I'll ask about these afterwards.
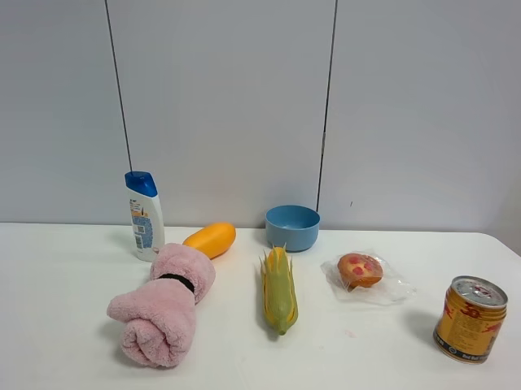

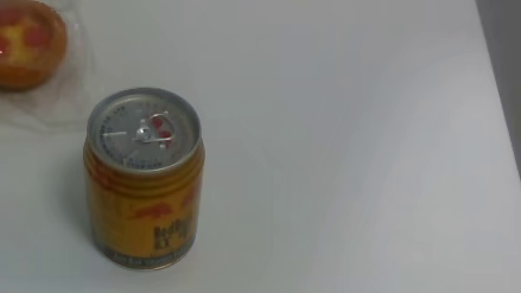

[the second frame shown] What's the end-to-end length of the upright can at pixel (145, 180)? ~104 mm
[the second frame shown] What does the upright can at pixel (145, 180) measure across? ~62 mm
